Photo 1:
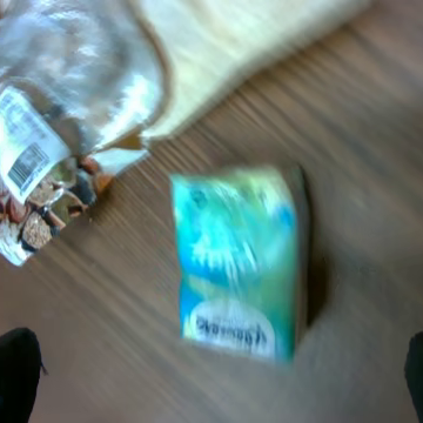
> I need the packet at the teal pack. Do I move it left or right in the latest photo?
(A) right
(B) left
A
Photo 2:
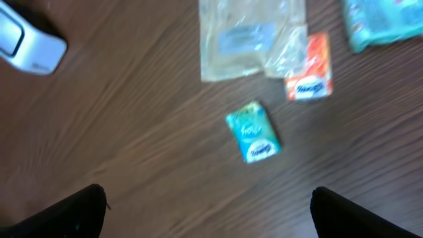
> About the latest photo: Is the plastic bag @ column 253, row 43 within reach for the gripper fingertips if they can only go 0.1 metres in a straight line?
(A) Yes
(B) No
B
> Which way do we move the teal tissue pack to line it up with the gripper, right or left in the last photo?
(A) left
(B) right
A
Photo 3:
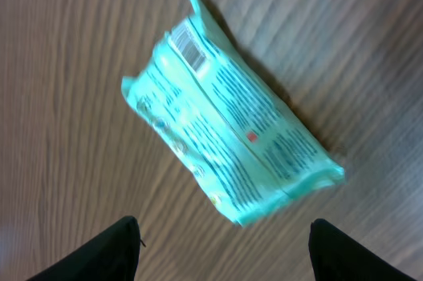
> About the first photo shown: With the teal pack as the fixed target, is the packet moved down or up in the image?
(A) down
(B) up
A
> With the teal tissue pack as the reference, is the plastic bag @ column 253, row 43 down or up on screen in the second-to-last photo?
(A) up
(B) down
A
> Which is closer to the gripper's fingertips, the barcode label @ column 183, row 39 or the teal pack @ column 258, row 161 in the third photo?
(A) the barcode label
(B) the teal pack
B
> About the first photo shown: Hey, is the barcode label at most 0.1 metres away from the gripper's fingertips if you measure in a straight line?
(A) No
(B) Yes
A
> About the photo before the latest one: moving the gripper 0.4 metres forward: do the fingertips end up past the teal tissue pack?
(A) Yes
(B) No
A
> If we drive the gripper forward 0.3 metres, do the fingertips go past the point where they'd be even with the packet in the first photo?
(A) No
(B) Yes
B
